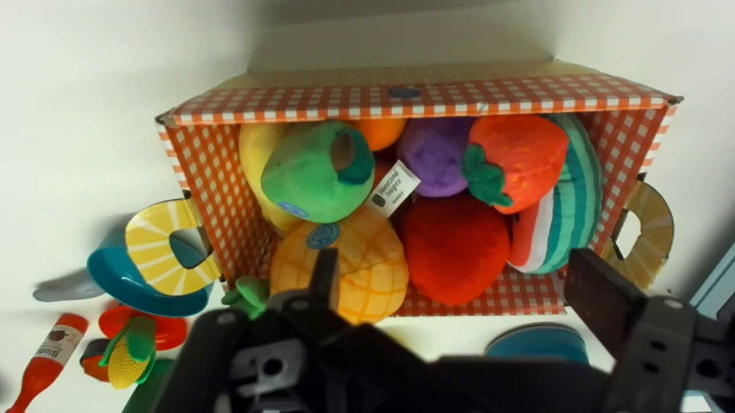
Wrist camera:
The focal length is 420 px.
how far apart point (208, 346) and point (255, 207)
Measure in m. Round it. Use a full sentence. The 3D distance between point (208, 346) and point (255, 207) comes to 0.24 m.
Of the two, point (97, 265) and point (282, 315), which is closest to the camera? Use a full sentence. In the depth comparison of point (97, 265) and point (282, 315), the closer one is point (282, 315).
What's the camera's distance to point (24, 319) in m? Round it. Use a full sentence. The estimated depth of point (24, 319) from the camera is 0.51 m.
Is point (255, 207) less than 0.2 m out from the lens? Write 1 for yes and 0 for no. 0
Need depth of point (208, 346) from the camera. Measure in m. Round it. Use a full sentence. Looking through the camera, point (208, 346) is about 0.10 m away.
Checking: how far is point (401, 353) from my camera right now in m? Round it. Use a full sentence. The distance between the lens and point (401, 353) is 0.09 m.
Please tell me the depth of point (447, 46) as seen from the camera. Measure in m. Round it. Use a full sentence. The z-distance from the camera to point (447, 46) is 0.30 m.
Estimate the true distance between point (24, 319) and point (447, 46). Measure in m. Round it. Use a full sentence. The distance from point (24, 319) to point (447, 46) is 0.58 m.
